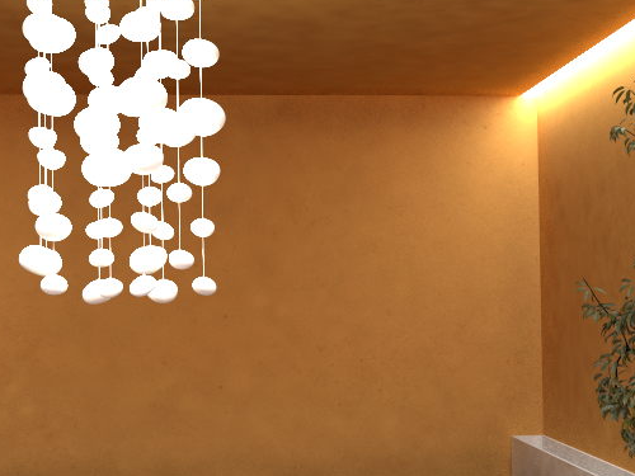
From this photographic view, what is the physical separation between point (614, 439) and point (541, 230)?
2054mm

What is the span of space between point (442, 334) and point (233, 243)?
5.66 feet

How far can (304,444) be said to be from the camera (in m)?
8.37

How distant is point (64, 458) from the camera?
821cm

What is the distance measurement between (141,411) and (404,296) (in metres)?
2.14

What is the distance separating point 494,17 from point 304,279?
2.91m

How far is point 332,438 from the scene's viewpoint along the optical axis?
27.5 ft

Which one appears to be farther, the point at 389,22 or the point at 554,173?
the point at 554,173

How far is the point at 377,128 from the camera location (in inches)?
336

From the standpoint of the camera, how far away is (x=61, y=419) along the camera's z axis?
8.22 m

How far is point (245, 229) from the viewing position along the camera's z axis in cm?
841

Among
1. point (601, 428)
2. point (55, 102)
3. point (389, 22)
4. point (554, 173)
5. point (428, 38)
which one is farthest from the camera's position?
point (554, 173)

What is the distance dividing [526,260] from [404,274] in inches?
37.3

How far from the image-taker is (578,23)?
6.37 metres

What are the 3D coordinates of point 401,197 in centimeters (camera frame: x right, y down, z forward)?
(64, -31, 853)

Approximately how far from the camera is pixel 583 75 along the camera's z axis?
24.8 ft

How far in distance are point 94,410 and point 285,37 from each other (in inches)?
129

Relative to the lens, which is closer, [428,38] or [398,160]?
[428,38]

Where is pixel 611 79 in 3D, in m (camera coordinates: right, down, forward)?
(1.83, -0.99, 7.01)

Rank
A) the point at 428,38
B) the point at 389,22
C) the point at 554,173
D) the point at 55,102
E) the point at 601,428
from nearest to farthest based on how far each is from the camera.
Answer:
the point at 55,102 < the point at 389,22 < the point at 428,38 < the point at 601,428 < the point at 554,173

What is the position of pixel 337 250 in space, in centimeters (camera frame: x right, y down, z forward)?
(15, 10, 847)

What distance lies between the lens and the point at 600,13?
6.14 metres

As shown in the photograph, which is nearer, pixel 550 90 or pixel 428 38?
pixel 428 38
